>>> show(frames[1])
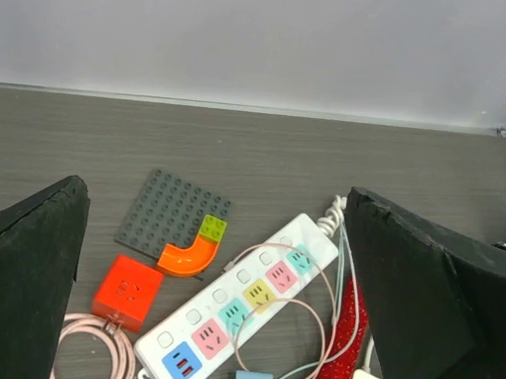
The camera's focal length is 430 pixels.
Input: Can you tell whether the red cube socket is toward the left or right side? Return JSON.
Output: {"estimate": "left"}
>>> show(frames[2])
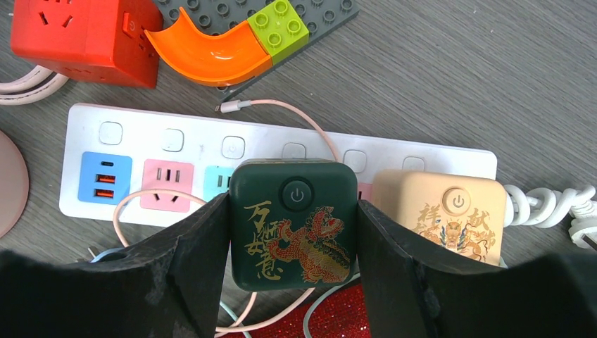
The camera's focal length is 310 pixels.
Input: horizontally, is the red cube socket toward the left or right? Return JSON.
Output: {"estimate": "left"}
